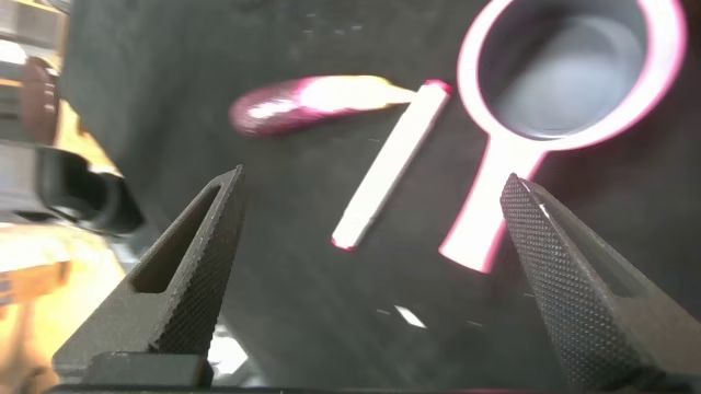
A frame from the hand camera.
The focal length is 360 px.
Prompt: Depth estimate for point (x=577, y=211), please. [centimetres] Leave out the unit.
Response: 21.6

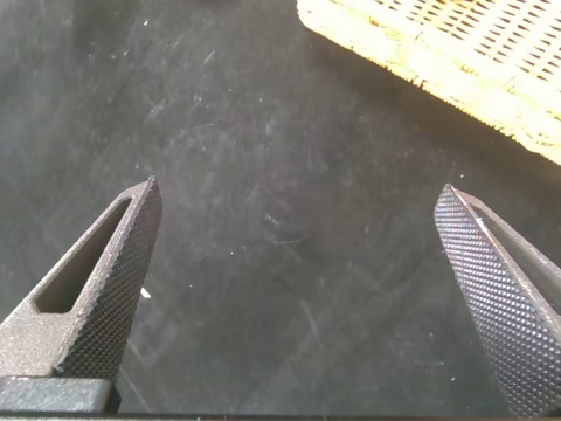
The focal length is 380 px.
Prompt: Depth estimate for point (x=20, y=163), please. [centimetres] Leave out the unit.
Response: 41.6

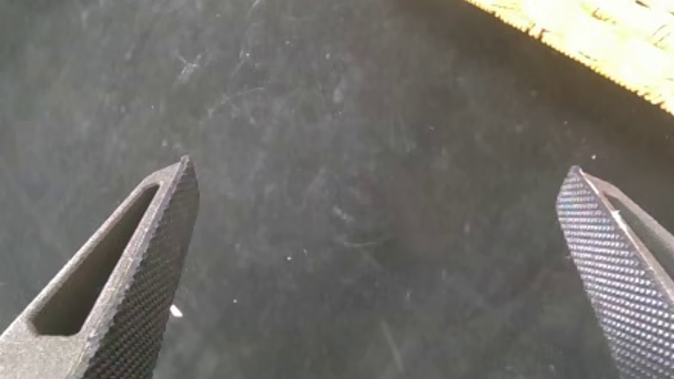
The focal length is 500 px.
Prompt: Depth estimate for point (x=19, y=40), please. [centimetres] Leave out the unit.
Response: 44.4

